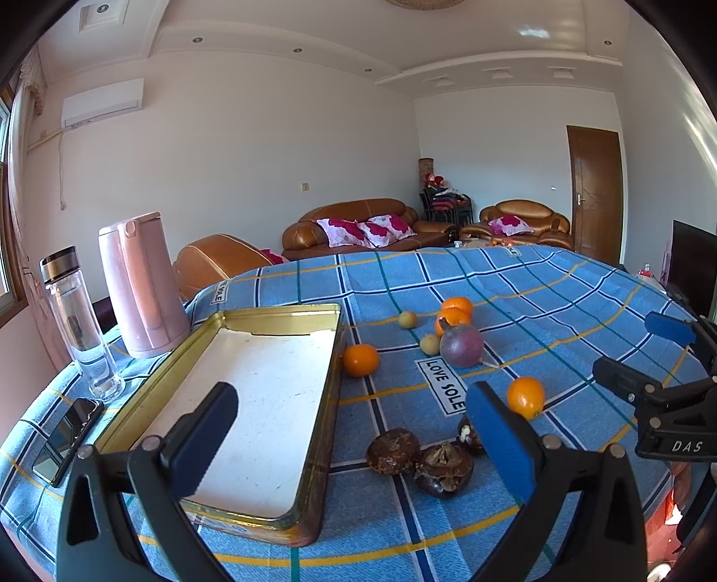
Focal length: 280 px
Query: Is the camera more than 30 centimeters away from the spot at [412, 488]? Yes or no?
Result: no
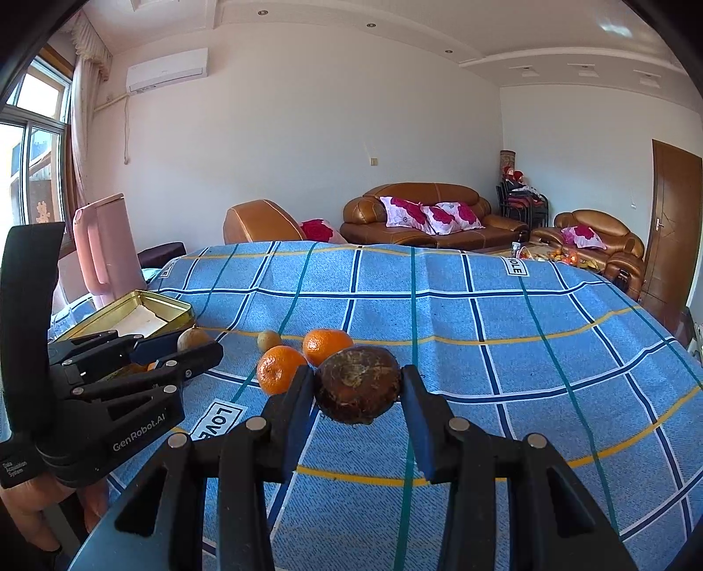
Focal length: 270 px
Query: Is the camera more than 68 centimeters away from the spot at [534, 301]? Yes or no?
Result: no
